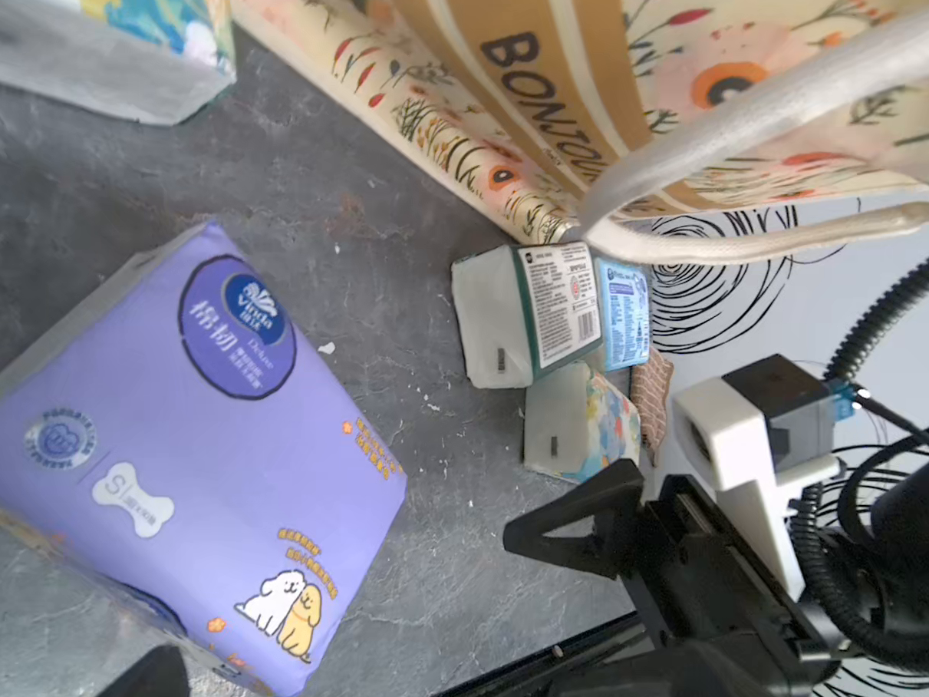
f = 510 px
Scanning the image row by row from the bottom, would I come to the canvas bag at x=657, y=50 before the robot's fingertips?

No.

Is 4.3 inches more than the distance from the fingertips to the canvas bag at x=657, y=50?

No.

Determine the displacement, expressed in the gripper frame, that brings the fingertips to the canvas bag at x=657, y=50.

Right by 3.5 inches, up by 4.1 inches, forward by 6.9 inches.

